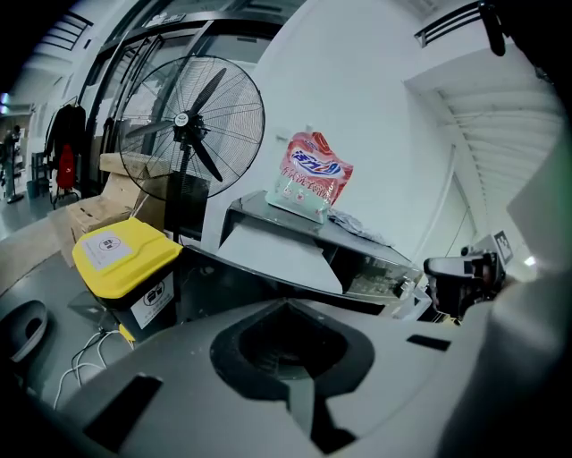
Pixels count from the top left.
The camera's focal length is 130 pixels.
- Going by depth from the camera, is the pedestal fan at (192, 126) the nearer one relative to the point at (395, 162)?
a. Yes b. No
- a.
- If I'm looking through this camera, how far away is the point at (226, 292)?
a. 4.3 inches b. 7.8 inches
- a.
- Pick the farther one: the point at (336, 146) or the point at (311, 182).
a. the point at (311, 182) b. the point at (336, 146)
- b.
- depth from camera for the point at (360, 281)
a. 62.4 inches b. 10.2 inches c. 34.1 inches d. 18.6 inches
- b.
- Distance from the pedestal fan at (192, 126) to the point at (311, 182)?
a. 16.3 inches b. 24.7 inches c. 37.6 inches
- b.
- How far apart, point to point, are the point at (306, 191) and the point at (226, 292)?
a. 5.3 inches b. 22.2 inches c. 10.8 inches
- c.
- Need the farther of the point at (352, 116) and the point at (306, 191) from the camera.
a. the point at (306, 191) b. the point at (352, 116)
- b.
